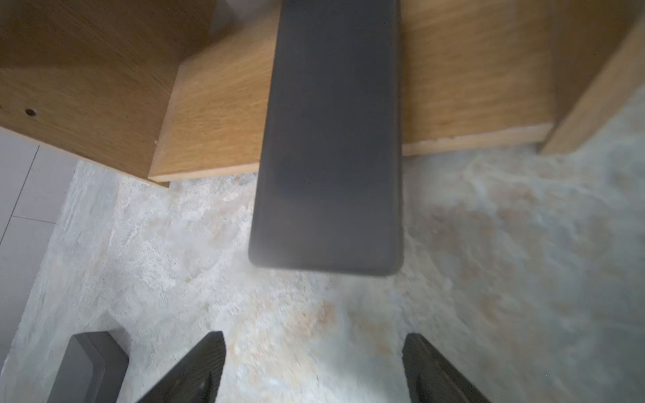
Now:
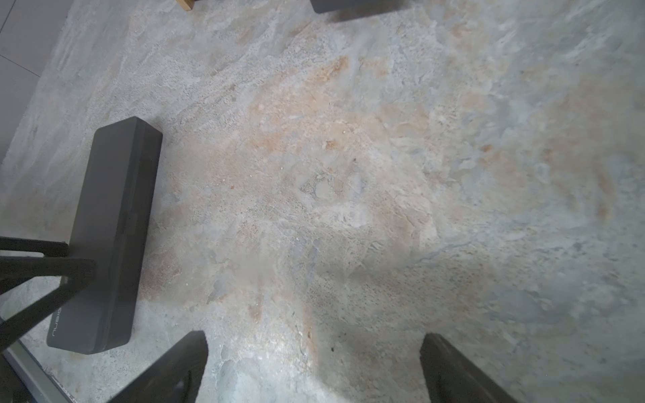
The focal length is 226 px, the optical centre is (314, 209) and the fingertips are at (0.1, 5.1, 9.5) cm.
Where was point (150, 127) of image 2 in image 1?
[115, 348]
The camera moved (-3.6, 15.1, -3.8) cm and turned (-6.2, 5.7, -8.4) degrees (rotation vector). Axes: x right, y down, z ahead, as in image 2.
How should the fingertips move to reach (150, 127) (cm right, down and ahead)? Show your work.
Same point in image 1: (115, 348)
Lens distortion: small
Without the rotation = (115, 348) rotated by (6.2, -5.7, 8.4) degrees = (66, 296)
Disparity in y = 296 - 127 = 169 px
Pixels from centre = 296 - 209 = 87 px
Depth = (focal length · move down - pixels from centre · move ahead) / disparity = (226 · 15.1 - 87 · (-3.8)) / 169 = (3412.6 - (-330.6)) / 169 = 3743.2 / 169 = 22.1 cm
Right of the camera ≈ -16.0 cm
Down from the camera ≈ -7.6 cm
From the fingertips = (right, down, depth) - fingertips = (-16.0, -7.6, 22.1) - (0.1, 5.1, 9.5) = (-16.1, -12.7, 12.6) cm
Is that point where the fingertips would close? no
